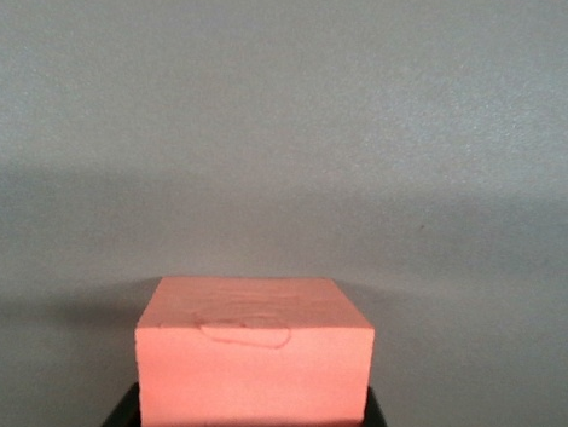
From where the camera stands, is the orange block seen at column 254, row 368 or the surface at column 519, row 191 closer? Reply in plain English.
The orange block seen at column 254, row 368, by the look of it.
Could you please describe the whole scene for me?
A salmon-orange block sits at the bottom of the view, in front of a plain grey surface. Small dark parts show on either side of it at the lower edge. The rest of the scene is mostly empty, with soft bands of light and shadow.
Report the point-to-point distance between the orange block seen at column 254, row 368 and the surface at column 162, row 115. Tell me briefly.
They're about 9.1 cm apart.
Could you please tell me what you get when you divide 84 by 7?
It is 12.
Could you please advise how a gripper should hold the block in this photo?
Gently, by its opposite sides.
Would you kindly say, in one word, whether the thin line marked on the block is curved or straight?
Curved
